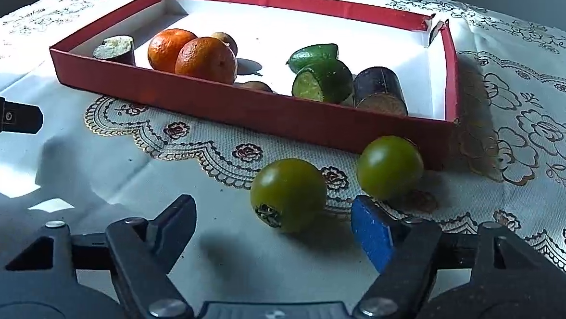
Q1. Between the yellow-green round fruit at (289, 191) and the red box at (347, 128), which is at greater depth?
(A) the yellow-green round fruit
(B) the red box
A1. (B)

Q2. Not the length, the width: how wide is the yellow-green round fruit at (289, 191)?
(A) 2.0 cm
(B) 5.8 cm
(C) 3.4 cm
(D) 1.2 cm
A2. (C)

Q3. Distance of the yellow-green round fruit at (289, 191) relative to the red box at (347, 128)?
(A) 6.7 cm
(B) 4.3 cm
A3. (A)

